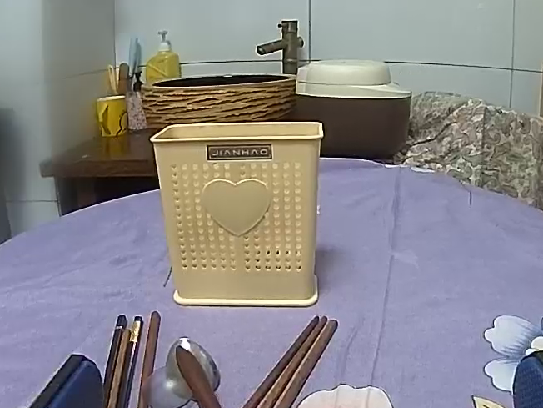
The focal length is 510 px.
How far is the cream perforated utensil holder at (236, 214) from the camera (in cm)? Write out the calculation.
True span ≈ 13.1 cm
Edges: (163, 214), (316, 214)
Apparent span = 316 - 163 = 153 px
Depth = focal length × true span / apparent span = 510 × 13.1 / 153 = 43.7 cm
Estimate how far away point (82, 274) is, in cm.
50.4
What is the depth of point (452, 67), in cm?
139.1
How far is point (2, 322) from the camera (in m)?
0.406
